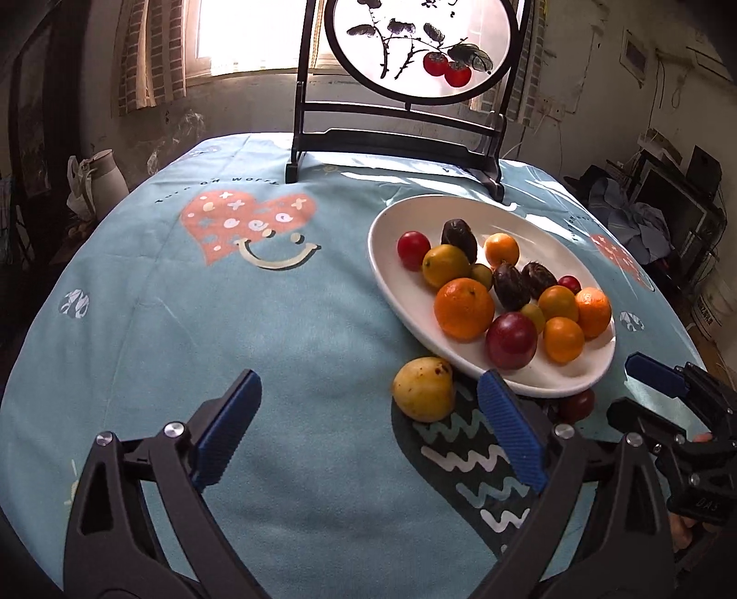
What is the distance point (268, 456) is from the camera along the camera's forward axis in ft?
0.43

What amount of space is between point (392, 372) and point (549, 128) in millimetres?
1348

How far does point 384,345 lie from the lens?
19.6cm

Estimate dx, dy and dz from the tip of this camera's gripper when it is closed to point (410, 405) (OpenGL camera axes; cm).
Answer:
(2.3, -2.8, -1.7)

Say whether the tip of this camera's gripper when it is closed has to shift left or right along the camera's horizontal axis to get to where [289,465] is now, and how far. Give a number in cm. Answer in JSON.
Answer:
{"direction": "left", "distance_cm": 4.3}

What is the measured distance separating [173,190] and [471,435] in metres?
0.43

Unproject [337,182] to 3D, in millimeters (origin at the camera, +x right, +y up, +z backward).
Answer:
(-42, 148, -361)

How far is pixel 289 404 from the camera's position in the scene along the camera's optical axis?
15.5cm

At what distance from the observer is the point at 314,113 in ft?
2.85

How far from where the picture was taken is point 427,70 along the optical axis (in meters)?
0.34

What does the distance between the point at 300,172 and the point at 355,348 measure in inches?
12.38

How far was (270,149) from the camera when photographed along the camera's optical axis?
1.524ft

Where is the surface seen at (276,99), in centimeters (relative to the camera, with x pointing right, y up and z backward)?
(-33.4, 69.4, -81.0)

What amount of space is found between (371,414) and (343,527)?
0.236ft

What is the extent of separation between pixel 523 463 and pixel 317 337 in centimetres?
15.2

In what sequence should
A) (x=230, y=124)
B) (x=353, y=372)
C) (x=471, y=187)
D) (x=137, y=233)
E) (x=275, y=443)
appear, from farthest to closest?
(x=230, y=124) > (x=471, y=187) > (x=137, y=233) > (x=353, y=372) > (x=275, y=443)

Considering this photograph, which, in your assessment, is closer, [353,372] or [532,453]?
[532,453]

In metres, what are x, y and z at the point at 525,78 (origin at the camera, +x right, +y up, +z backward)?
(0.560, 0.764, -0.673)

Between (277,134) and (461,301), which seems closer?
(461,301)

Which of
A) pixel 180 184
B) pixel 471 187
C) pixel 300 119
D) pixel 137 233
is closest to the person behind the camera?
pixel 137 233

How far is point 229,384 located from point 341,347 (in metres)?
0.08

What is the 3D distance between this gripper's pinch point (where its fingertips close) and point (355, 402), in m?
0.05

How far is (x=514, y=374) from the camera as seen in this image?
179 millimetres

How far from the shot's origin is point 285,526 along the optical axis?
104mm

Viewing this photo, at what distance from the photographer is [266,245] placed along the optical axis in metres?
0.25

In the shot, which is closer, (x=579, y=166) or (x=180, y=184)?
(x=180, y=184)

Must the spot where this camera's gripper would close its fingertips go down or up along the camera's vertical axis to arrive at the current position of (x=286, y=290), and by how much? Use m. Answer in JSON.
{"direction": "up", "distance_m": 0.036}
